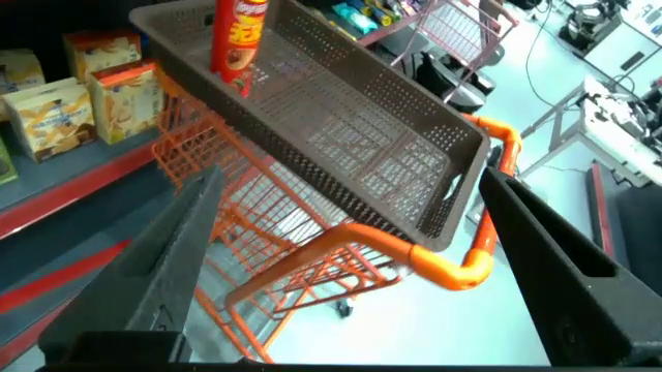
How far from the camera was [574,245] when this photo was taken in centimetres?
8.8

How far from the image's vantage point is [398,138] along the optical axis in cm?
64.9

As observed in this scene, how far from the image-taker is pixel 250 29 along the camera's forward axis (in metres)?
0.470

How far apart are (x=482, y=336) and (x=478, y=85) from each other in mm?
1329

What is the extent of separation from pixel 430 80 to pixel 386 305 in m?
1.335

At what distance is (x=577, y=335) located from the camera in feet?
0.251

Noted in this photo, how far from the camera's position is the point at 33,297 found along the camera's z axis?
0.811 metres

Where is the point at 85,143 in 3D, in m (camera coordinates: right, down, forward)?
(-0.489, -0.083, 0.680)

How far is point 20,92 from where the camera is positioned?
559 millimetres

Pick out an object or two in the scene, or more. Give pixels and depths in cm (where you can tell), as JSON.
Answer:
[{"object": "cart", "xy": [445, 262]}, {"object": "basket", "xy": [352, 134], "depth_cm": 61.6}, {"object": "can", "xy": [238, 41], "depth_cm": 47.5}]

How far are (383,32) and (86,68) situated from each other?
116.4 centimetres

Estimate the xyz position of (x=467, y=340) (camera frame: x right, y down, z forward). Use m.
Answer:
(0.533, 0.606, 1.313)

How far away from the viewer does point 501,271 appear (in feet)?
5.284

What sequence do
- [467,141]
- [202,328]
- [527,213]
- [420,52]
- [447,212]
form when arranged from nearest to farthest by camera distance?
[527,213]
[447,212]
[467,141]
[202,328]
[420,52]

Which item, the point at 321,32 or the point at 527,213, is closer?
the point at 527,213

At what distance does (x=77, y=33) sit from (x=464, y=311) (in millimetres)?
1515

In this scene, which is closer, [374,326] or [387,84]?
[387,84]

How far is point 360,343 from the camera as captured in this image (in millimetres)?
1132
